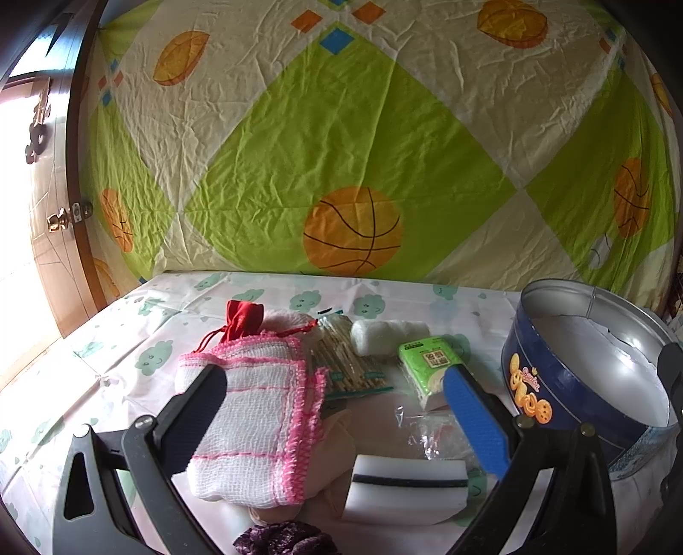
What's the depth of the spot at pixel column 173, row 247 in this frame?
453 millimetres
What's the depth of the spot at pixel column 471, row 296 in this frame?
360 millimetres
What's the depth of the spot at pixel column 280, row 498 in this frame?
91 millimetres
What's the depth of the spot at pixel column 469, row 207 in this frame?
317 millimetres
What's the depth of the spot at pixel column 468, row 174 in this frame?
290 millimetres
